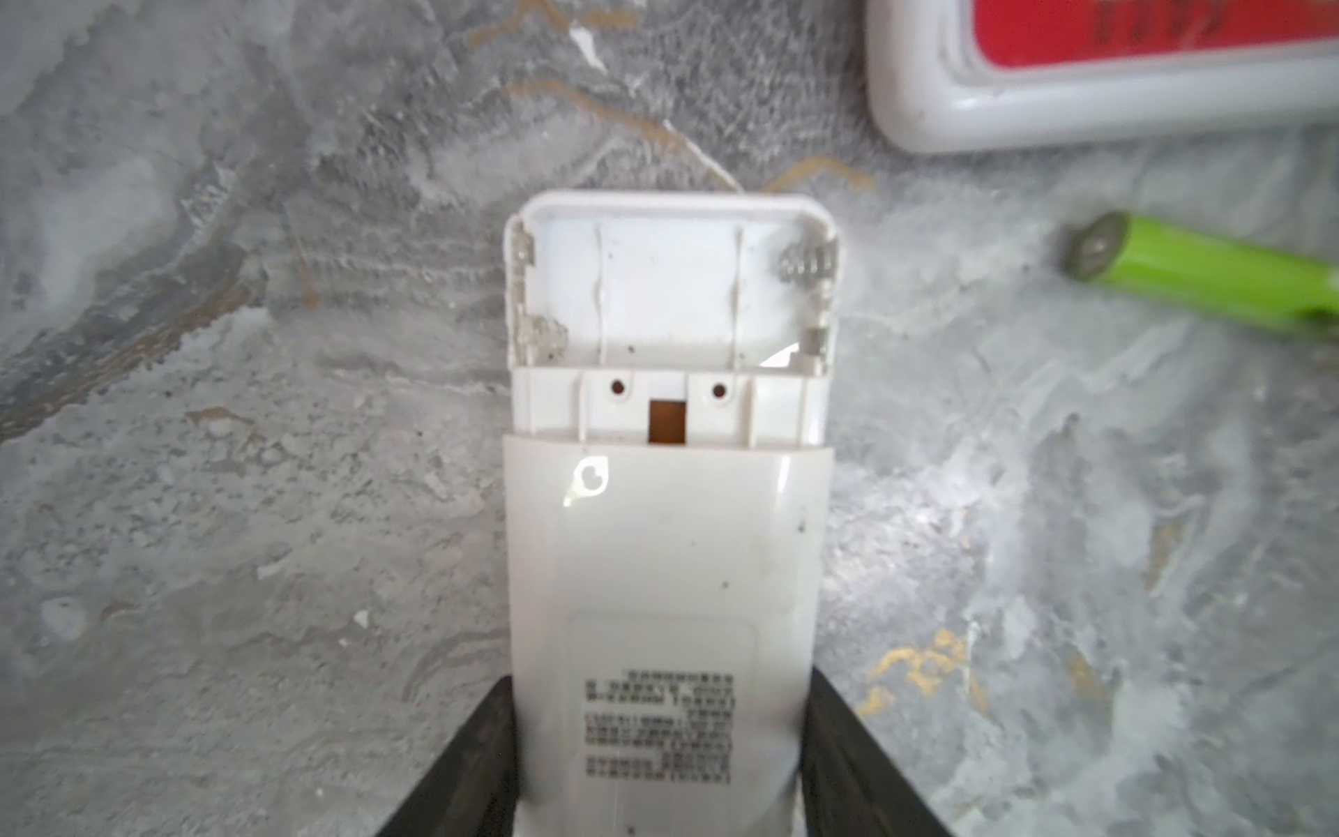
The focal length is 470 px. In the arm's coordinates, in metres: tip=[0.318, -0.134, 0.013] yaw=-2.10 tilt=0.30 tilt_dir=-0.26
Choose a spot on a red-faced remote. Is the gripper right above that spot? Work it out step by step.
Red-faced remote: pixel (1086, 72)
Going straight down, the gripper lands at: (651, 703)
Offset right in the image ≈ 0.057 m
Offset up in the image ≈ 0.098 m
Image right, in the arm's axes = (cos(yaw), sin(yaw)) = (cos(-2.10), sin(-2.10)) = (-0.505, -0.863)
Image up, in the arm's axes = (-sin(yaw), cos(yaw)) = (0.863, -0.505)
Move = offset right * image right + offset up * image up = 0.057 * (-0.505, -0.863) + 0.098 * (0.863, -0.505) = (0.056, -0.099) m
Goal = tip + move = (0.318, -0.134) + (0.056, -0.099) = (0.374, -0.233) m
Distance to move = sqrt(0.056^2 + (-0.099)^2) = 0.114 m
Lined up (within 0.02 m)? 0.114 >= 0.02, so no
